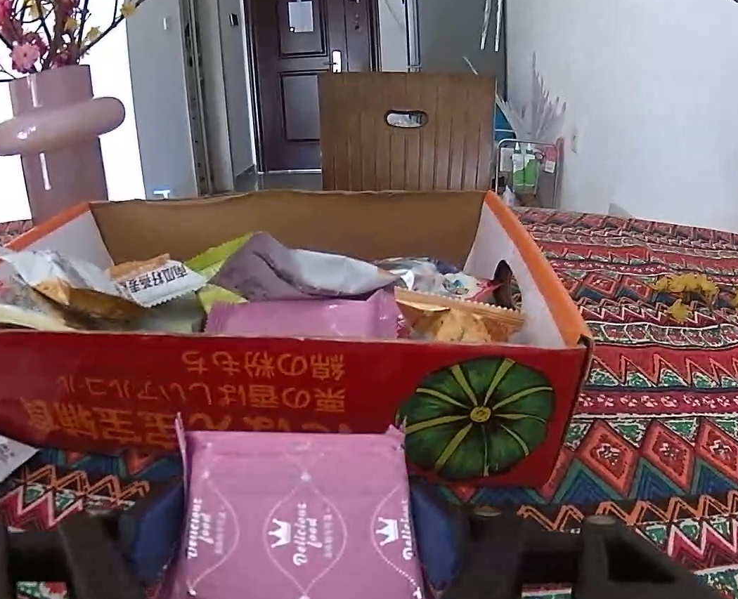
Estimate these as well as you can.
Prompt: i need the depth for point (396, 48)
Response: 4.189 m

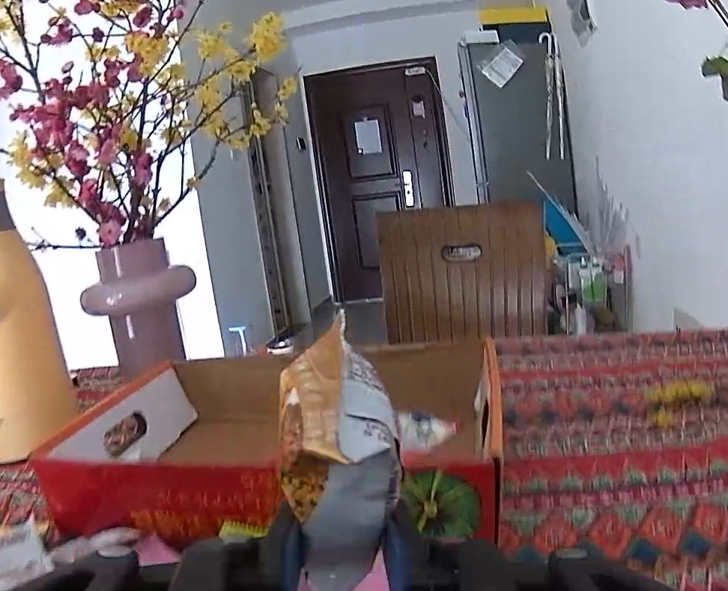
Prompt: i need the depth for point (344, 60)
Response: 4.593 m

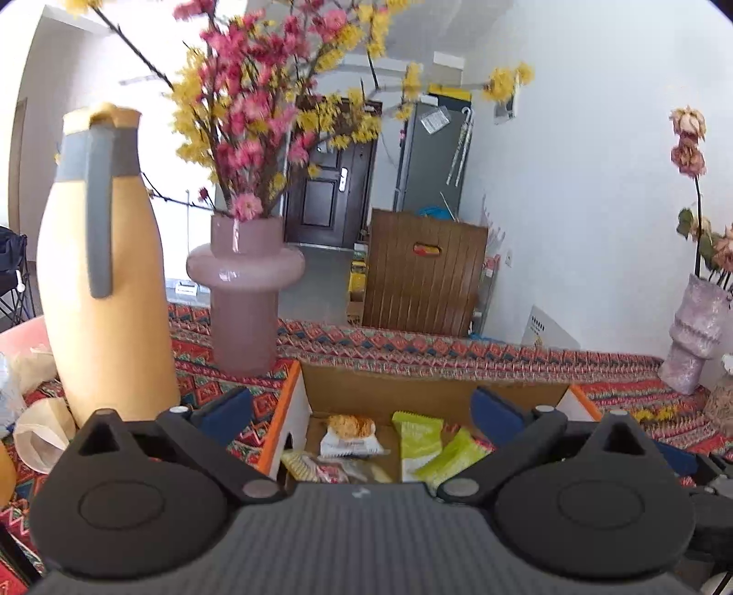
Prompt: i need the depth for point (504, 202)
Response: 1.954 m

